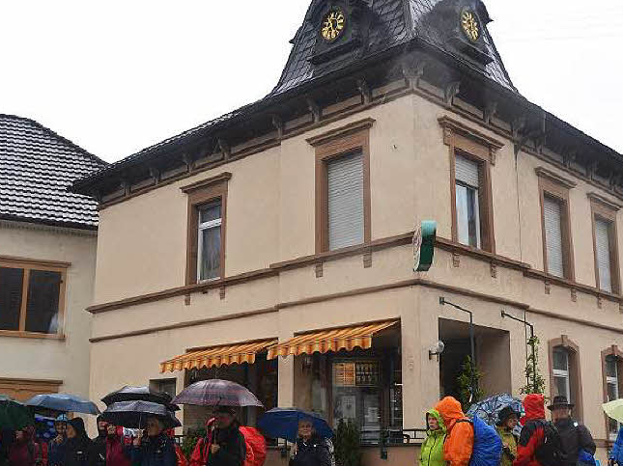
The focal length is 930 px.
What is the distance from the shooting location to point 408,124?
16842 millimetres

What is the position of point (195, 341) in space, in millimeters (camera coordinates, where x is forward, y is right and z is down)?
(20322, -2536, 2368)

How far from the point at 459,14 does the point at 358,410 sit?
8215 mm

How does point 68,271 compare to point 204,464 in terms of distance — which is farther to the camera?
point 68,271

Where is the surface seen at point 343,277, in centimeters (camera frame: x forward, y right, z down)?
(1724, 58, 82)

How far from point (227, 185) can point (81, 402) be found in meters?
8.29

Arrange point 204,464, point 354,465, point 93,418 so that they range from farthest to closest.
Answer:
point 93,418 → point 354,465 → point 204,464

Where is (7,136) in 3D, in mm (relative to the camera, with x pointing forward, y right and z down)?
(29214, -9678, -3077)

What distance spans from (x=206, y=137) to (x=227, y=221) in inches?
79.4

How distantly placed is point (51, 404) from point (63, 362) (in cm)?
1273

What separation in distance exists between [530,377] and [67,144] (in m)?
18.1

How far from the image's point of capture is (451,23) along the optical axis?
63.1 ft

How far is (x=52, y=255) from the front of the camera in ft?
83.7

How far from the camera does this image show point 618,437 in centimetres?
1170

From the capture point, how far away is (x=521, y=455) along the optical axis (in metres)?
10.7

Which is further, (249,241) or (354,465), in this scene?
(249,241)

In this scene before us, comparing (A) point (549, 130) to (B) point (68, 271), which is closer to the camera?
(A) point (549, 130)

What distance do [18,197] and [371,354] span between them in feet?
41.8

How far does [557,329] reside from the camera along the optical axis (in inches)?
771

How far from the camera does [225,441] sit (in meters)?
10.8

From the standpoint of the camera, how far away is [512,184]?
19276 millimetres

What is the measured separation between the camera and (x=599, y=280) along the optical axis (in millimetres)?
21841

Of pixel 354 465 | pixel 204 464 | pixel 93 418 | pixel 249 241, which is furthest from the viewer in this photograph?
pixel 93 418
